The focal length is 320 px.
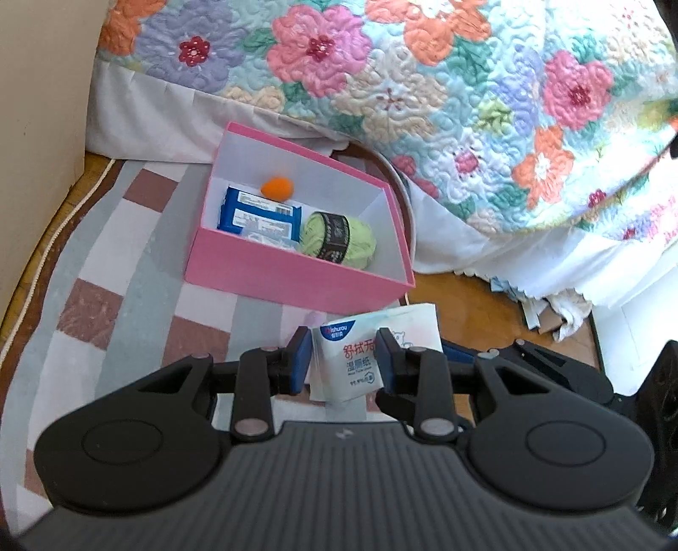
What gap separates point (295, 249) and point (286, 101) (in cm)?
23.5

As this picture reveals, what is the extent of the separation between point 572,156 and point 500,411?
0.622 metres

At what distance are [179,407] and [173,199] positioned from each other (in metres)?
0.404

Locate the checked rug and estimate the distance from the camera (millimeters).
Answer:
(106, 263), 292 millimeters

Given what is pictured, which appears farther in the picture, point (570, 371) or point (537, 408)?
point (570, 371)

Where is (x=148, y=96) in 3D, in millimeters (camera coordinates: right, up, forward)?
(-265, 229, 331)

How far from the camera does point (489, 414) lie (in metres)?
0.070

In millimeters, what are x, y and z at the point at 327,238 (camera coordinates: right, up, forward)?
(-19, 34, 429)

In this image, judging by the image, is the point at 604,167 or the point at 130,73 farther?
the point at 604,167

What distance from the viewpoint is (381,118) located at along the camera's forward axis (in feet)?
1.433

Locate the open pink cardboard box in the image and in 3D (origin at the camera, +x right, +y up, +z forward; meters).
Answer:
(296, 276), at (-0.051, -0.014, 0.356)

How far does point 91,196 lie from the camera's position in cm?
31.6

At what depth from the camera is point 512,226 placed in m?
0.512

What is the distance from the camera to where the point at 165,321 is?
0.306 m

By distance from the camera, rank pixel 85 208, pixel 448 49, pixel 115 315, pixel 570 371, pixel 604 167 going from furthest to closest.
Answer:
pixel 604 167, pixel 448 49, pixel 85 208, pixel 115 315, pixel 570 371

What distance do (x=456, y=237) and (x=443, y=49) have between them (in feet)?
1.093

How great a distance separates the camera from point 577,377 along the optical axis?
153 millimetres

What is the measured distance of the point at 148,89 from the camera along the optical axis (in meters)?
0.323

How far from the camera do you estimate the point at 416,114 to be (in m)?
0.411
